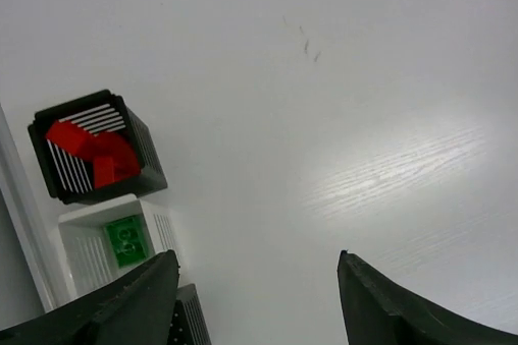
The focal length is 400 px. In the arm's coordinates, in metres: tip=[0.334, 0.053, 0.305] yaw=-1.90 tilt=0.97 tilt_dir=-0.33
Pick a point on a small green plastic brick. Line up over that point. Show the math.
Small green plastic brick: pixel (125, 235)
Going straight down, the gripper lands at: (267, 256)
Gap right in the image ≈ -0.151 m
Gap up in the image ≈ 0.024 m
Image right, in the arm's axes = (cos(yaw), sin(yaw)) = (cos(-1.90), sin(-1.90)) = (-0.323, -0.946)
Image up, in the arm's axes = (-sin(yaw), cos(yaw)) = (0.946, -0.323)
Move = gap right × image right + gap up × image up = -0.151 × (-0.323, -0.946) + 0.024 × (0.946, -0.323) = (0.071, 0.135) m
New position = tip + move = (0.334, 0.053) + (0.071, 0.135) = (0.405, 0.188) m
Distance to move = √(0.071² + 0.135²) = 0.153 m
Lined up before moving (within 0.02 m)? 0.153 ≥ 0.02, so no
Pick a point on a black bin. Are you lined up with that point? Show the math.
Black bin: pixel (101, 111)
Going straight down, the gripper lands at: (267, 256)
Gap right in the image ≈ -0.151 m
Gap up in the image ≈ 0.135 m
Image right, in the arm's axes = (cos(yaw), sin(yaw)) = (cos(-1.90), sin(-1.90)) = (-0.323, -0.946)
Image up, in the arm's axes = (-sin(yaw), cos(yaw)) = (0.946, -0.323)
Move = gap right × image right + gap up × image up = -0.151 × (-0.323, -0.946) + 0.135 × (0.946, -0.323) = (0.176, 0.099) m
New position = tip + move = (0.334, 0.053) + (0.176, 0.099) = (0.510, 0.152) m
Distance to move = √(0.176² + 0.099²) = 0.202 m
Lined up (within 0.02 m)? 0.202 ≥ 0.02, so no
